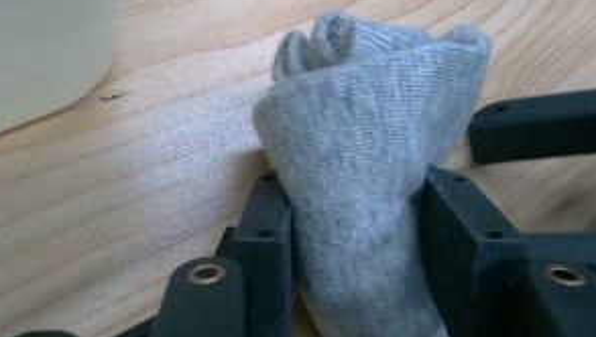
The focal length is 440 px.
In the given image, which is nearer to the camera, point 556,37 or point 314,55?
point 314,55

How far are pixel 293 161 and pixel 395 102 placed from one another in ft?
0.07

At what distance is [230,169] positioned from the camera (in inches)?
4.64

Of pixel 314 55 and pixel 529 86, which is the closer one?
pixel 314 55

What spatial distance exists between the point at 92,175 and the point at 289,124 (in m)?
0.05

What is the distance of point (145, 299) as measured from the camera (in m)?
0.10

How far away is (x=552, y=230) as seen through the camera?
14.9cm

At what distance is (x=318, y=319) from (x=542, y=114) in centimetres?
8.8

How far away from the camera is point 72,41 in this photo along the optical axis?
89mm

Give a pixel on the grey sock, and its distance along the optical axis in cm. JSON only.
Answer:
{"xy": [363, 169], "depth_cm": 8.3}

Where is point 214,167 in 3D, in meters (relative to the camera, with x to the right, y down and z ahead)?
(-0.022, 0.000, 0.116)

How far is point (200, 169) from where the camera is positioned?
0.377ft

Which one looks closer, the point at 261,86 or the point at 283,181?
the point at 283,181

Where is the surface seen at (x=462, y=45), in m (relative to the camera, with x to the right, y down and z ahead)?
(0.033, -0.024, 0.086)

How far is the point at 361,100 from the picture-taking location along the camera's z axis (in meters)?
0.08

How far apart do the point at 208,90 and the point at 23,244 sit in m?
0.06

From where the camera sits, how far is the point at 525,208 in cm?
15.0

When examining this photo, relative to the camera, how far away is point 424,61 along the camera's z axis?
82 mm
